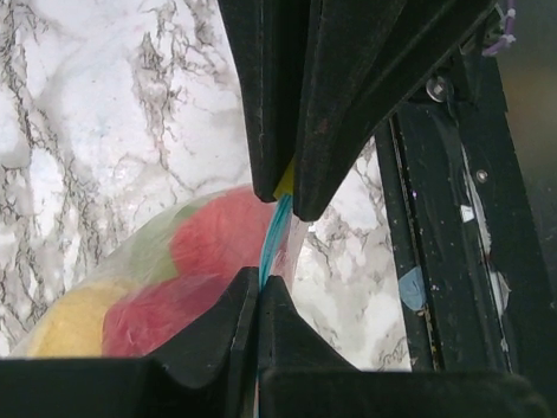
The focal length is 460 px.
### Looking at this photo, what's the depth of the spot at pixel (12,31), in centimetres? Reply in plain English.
Relative to the camera, the spot at pixel (12,31) sits at a depth of 40.8 centimetres.

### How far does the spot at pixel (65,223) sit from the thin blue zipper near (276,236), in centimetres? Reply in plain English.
A string stretched from the thin blue zipper near (276,236) to the spot at pixel (65,223) would measure 28.5 centimetres.

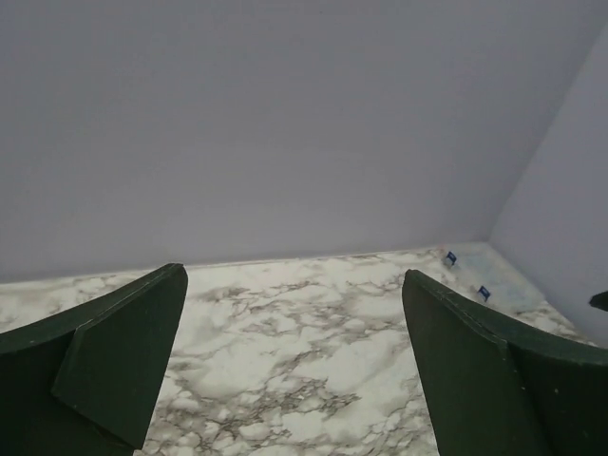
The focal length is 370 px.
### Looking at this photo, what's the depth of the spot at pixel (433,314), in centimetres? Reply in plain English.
Relative to the camera, the spot at pixel (433,314) sits at a depth of 11.1 centimetres.

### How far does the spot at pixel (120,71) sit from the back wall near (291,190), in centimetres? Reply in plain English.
A string stretched from the back wall near (291,190) to the spot at pixel (120,71) would measure 34.0 centimetres.

